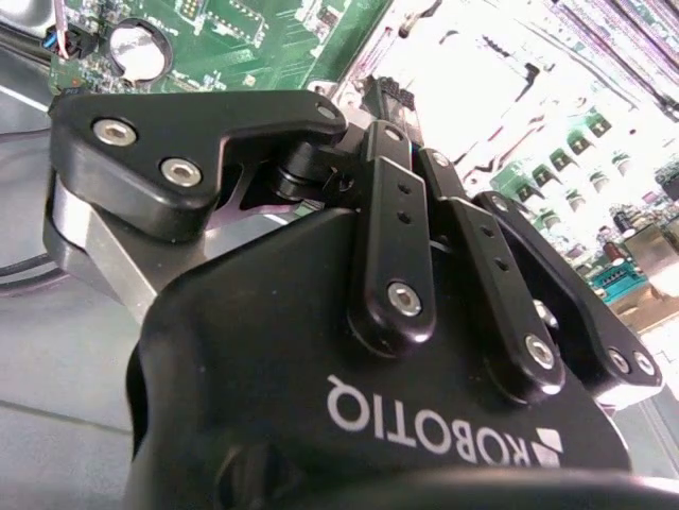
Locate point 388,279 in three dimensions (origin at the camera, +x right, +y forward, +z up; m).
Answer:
(0.008, 0.066, -0.004)

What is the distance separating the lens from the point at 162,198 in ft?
0.218

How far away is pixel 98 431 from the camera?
0.115m

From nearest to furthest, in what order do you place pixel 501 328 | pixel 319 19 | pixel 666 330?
pixel 501 328 < pixel 319 19 < pixel 666 330

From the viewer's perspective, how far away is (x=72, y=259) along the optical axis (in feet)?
0.271

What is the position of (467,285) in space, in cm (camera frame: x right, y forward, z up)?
(2.5, 8.1, -0.6)

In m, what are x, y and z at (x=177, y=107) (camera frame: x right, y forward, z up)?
(-0.031, 0.082, 0.028)

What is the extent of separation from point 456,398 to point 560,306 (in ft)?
0.158

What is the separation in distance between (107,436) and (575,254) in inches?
9.32

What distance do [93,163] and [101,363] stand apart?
0.276 ft

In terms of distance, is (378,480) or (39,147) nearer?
(378,480)

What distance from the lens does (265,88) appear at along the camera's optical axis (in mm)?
173

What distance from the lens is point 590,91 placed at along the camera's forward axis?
17.0 cm

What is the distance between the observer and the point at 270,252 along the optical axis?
0.068 metres

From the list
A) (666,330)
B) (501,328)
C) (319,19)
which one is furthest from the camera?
(666,330)

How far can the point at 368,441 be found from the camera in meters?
0.051

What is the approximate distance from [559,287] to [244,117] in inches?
3.14

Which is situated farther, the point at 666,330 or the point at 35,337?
the point at 666,330

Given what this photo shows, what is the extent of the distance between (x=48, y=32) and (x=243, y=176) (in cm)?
11.5

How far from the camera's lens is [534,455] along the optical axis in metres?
0.060

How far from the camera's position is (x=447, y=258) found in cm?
8.9
